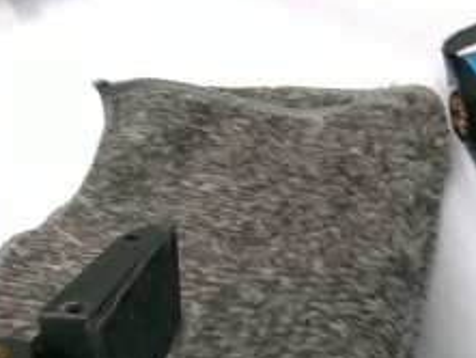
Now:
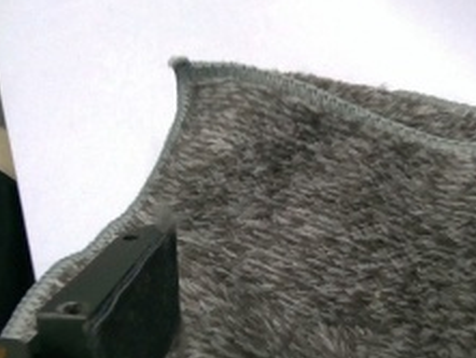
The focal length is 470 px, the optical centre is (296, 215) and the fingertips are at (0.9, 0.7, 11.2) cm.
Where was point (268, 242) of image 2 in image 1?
[178, 200]
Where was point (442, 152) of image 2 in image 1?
[303, 118]
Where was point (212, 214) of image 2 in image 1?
[134, 188]
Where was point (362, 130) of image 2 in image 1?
[242, 111]
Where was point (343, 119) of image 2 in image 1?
[228, 107]
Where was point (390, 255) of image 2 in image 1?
[269, 193]
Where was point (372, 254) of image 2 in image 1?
[254, 195]
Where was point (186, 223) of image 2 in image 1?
[116, 198]
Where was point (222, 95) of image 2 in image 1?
[135, 102]
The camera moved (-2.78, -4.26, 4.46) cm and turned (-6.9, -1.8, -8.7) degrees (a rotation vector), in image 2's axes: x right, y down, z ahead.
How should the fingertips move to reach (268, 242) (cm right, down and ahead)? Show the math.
In image 1: (178, 200)
Lens distortion: small
Corrected for the turn = (178, 200) rotated by (6.9, 1.8, 8.7) degrees = (200, 127)
Shift in y = 127 - 242 = -115 px
Pixels from centre = 127 - 215 = -88 px
Depth = (focal length · move down - pixels from centre · move ahead) / shift = (470 · (-4.26) - (-88) · 4.46) / (-115) = (-2002.2 - (-392.48)) / (-115) = -1609.72 / (-115) = 14.0 cm
Right of the camera = (x - centre x) · depth / focal length = (268 - 296) · 14.0 / 470 = -0.8 cm
Down from the camera = (y - centre y) · depth / focal length = (242 - 215) · 14.0 / 470 = 0.8 cm
From the fingertips = (right, down, depth) - fingertips = (-0.8, 0.8, 14.0) - (0.9, 0.7, 11.2) = (-1.7, 0.1, 2.8) cm
If I closed now, would that point be between the fingertips? no
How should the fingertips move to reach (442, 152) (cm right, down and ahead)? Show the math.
In image 1: (303, 118)
Lens distortion: small
Corrected for the turn = (303, 118) rotated by (6.9, 1.8, 8.7) degrees = (338, 61)
Shift in x = 338 - 442 = -104 px
Pixels from centre = 338 - 296 = 42 px
Depth = (focal length · move right - pixels from centre · move ahead) / shift = (470 · (-2.78) - 42 · 4.46) / (-104) = (-1306.6 - 187.32) / (-104) = -1493.92 / (-104) = 14.4 cm
Right of the camera = (x - centre x) · depth / focal length = (442 - 296) · 14.4 / 470 = 4.5 cm
Down from the camera = (y - centre y) · depth / focal length = (152 - 215) · 14.4 / 470 = -1.9 cm
From the fingertips = (right, down, depth) - fingertips = (4.5, -1.9, 14.4) - (0.9, 0.7, 11.2) = (3.6, -2.6, 3.2) cm
If I closed now, would that point be between the fingertips? no
